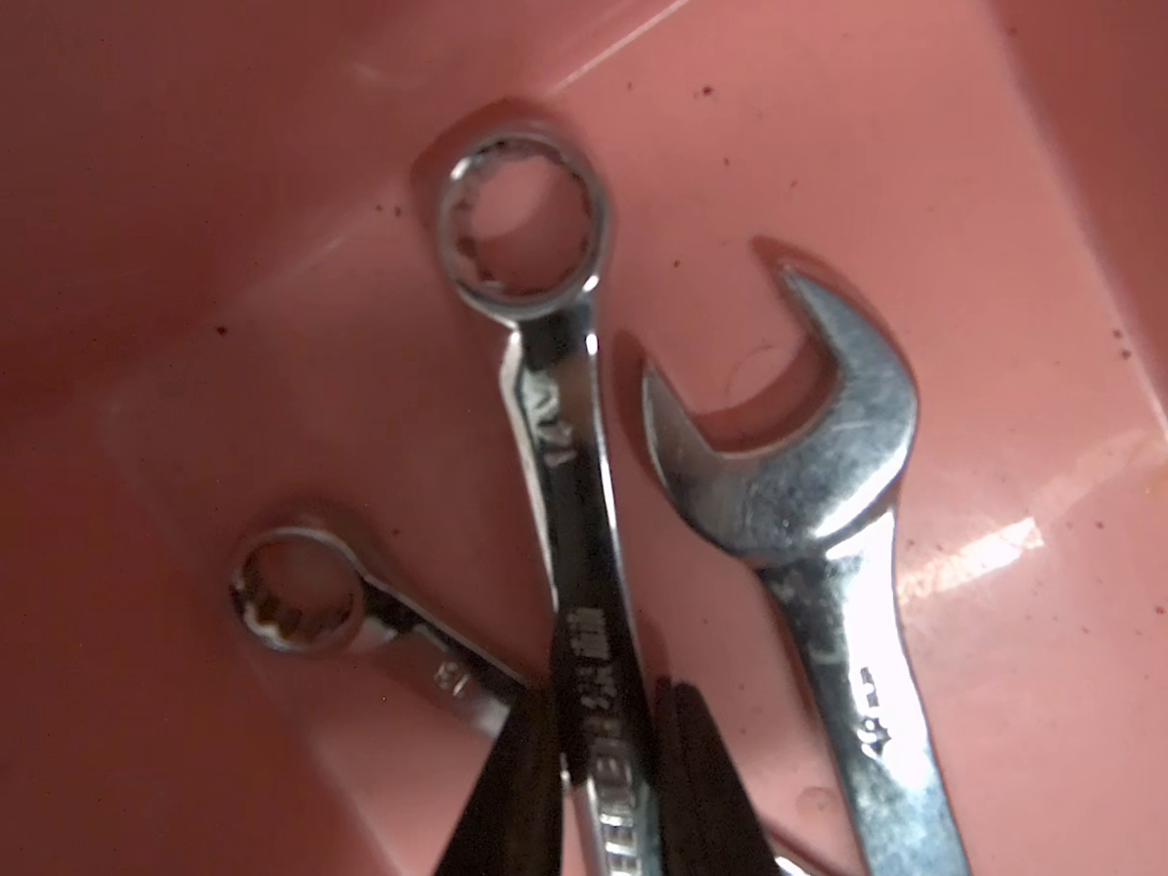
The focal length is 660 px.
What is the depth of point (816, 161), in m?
0.08
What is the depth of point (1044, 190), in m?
0.08
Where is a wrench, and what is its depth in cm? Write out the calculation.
Location: (553, 381)
Endpoints: (513, 123), (572, 792)
Size in the image = √((572 - 513)² + (792 - 123)²) = 672 px
Actual size ≈ 8.2 cm
Depth = focal length × actual size / size in the image = 660 × 8.2 / 672 = 8.1 cm
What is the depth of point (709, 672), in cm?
9.2
